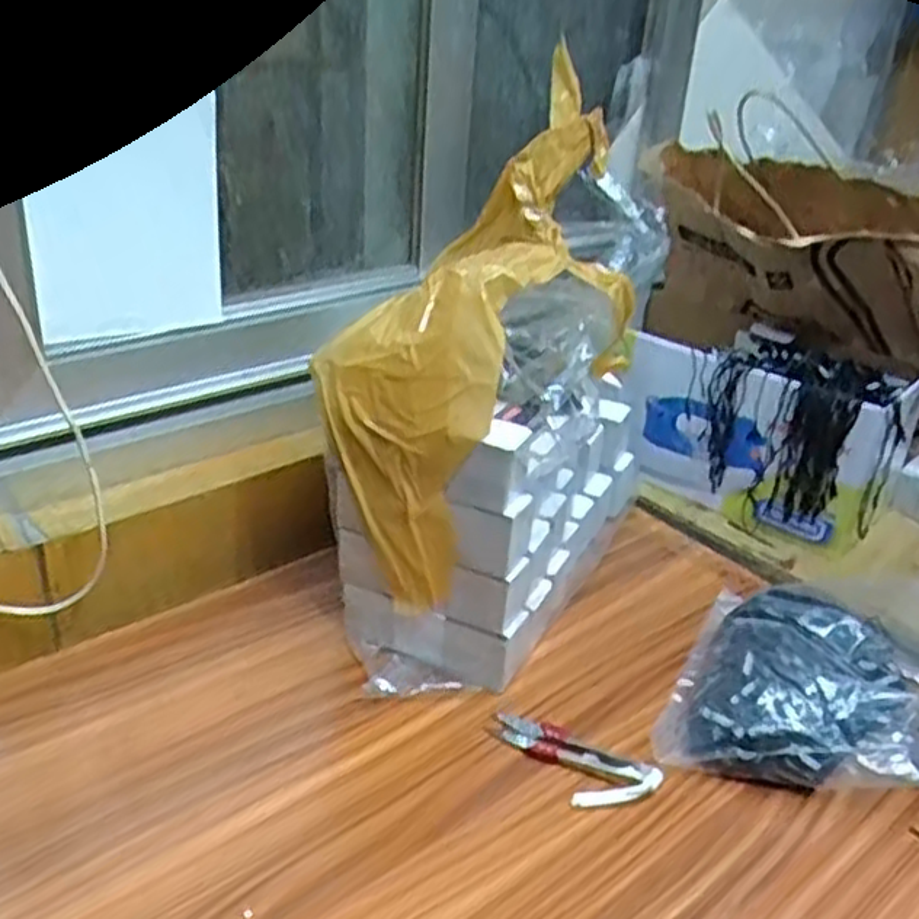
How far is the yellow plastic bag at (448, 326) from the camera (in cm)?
61.8
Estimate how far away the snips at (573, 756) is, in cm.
57.0
